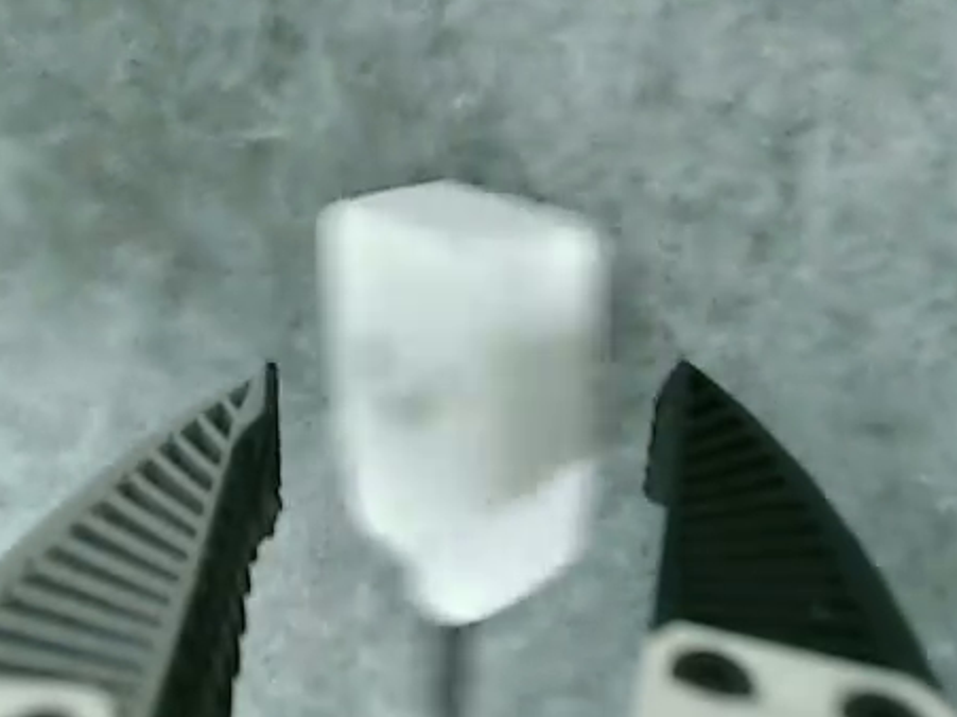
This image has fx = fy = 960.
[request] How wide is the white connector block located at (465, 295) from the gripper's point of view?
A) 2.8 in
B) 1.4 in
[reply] B
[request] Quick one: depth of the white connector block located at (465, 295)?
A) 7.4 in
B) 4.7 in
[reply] B
